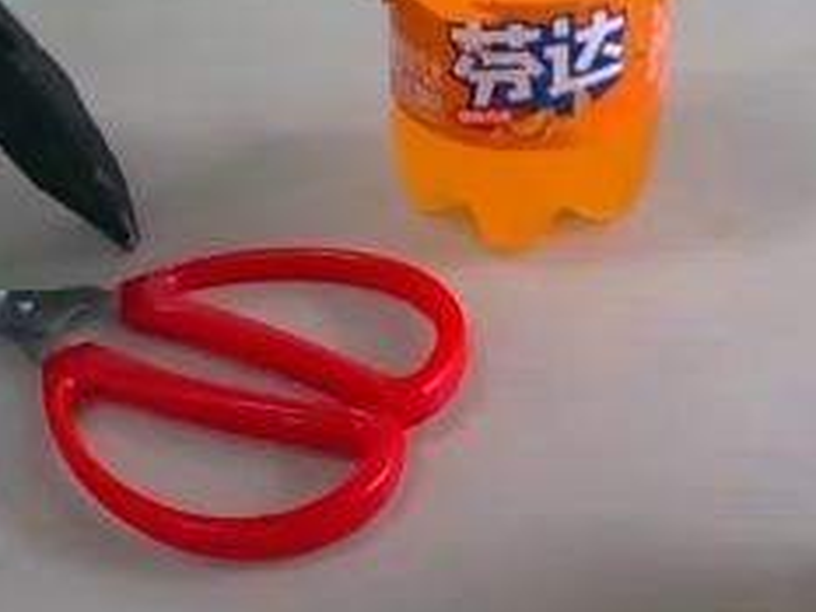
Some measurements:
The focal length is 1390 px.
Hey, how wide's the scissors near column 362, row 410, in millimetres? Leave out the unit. 83
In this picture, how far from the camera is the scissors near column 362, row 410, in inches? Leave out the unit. 10.9
